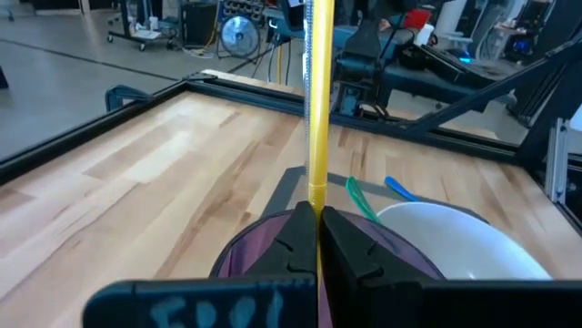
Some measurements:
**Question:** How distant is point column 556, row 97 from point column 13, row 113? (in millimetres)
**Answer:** 3031 mm

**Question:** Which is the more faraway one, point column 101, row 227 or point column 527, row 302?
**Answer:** point column 101, row 227

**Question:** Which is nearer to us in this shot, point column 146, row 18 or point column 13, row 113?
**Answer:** point column 13, row 113

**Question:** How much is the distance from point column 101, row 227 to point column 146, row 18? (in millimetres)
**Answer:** 4475 mm

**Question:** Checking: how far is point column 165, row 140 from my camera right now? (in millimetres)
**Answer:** 519 mm

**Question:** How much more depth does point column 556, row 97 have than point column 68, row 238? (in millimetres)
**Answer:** 203 mm

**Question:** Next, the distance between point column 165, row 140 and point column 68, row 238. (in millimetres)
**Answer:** 235 mm

